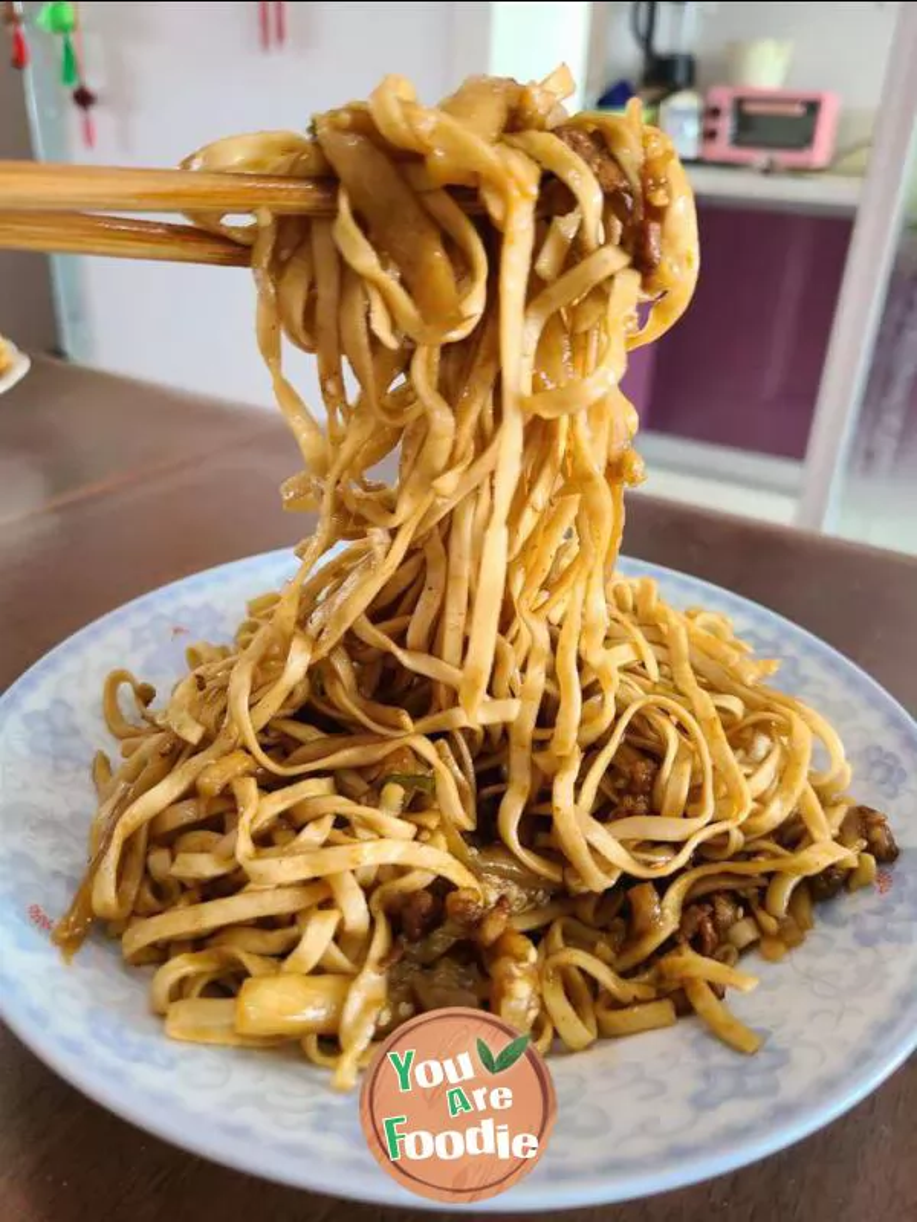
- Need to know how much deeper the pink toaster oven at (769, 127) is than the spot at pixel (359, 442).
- 2.31 m farther.
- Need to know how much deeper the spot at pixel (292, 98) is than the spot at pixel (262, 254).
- 2.24 m farther.
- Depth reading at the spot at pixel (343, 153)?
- It's roughly 1.57 m from the lens.
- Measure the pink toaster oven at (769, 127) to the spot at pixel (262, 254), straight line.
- Around 2.74 m.
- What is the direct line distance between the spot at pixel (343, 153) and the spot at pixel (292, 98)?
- Best guess: 2.44 m.
